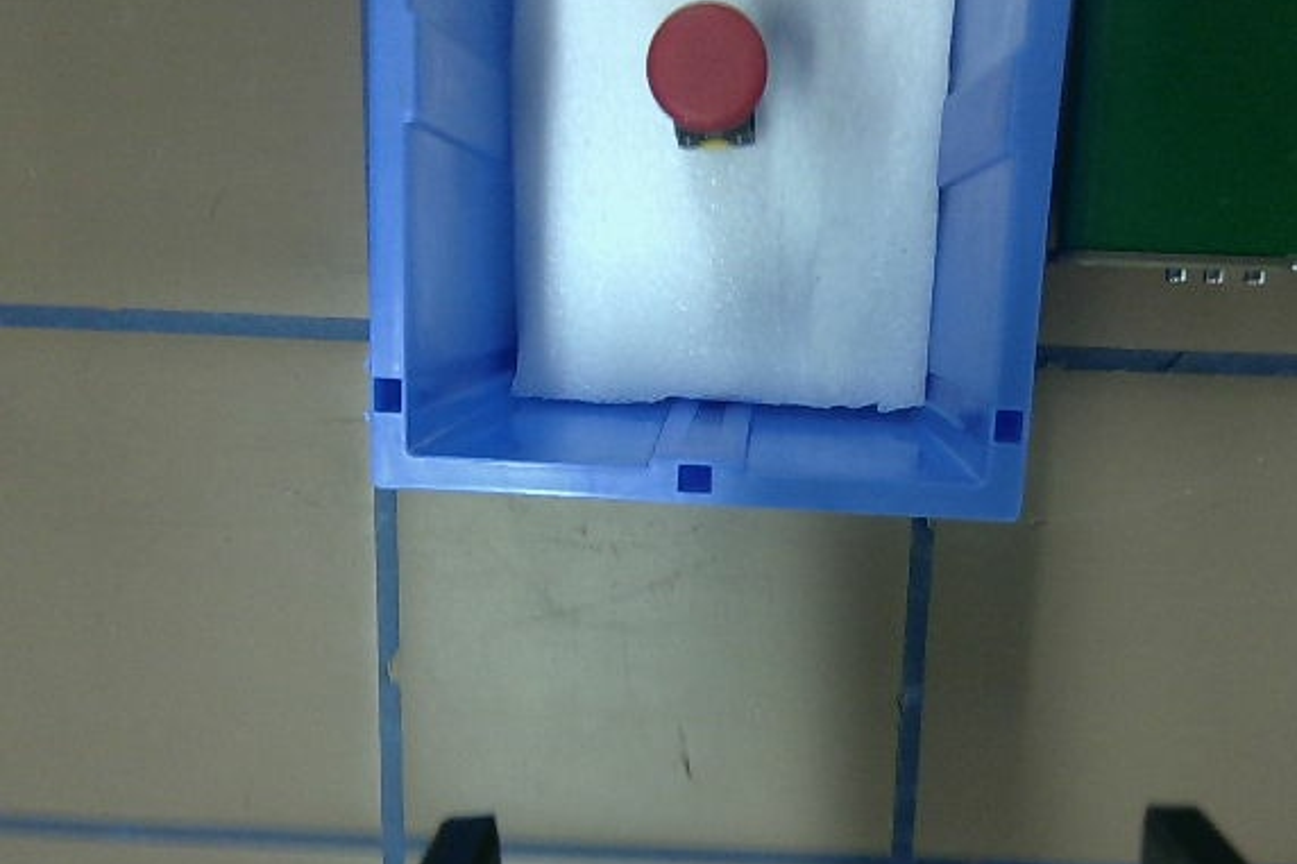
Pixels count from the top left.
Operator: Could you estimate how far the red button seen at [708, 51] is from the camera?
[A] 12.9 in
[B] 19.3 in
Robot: [A] 12.9 in
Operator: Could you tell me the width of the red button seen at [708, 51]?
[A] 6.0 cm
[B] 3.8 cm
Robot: [B] 3.8 cm
